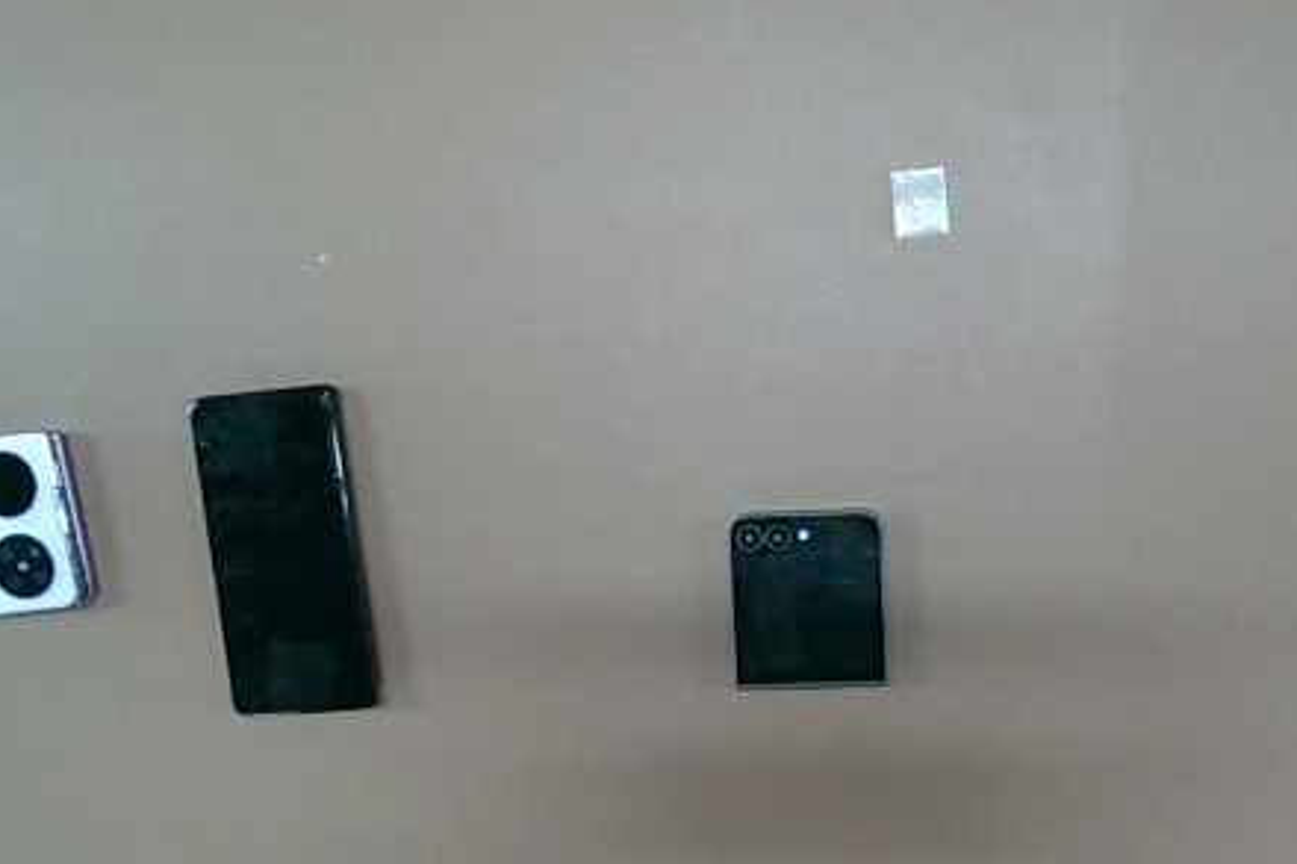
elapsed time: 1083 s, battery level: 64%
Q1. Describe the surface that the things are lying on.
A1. A plain, flat greyish-brown surface

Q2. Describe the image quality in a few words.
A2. Slightly blurry and grainy

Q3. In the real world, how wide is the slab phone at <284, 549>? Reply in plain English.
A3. The true width of the slab phone at <284, 549> is 74 mm.

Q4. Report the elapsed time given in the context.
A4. 1083 s

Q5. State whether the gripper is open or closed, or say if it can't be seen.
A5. No gripper is visible

